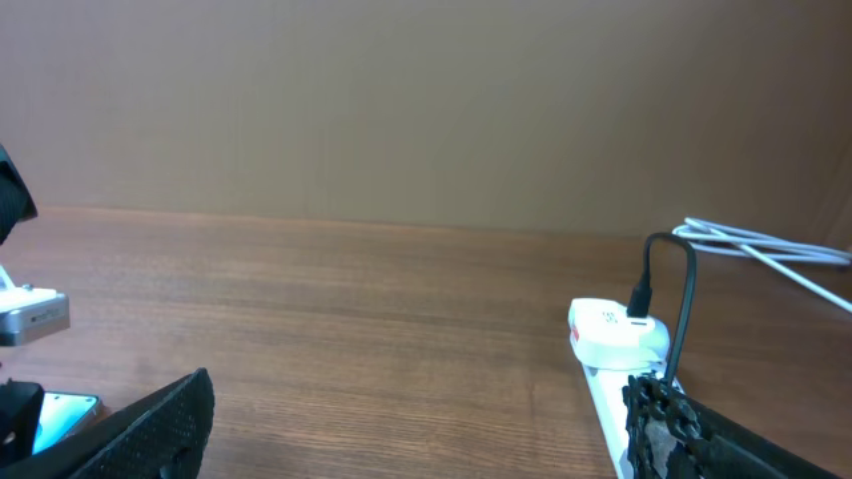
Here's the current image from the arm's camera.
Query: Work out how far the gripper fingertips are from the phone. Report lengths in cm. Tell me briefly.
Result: My estimate: 34.2 cm.
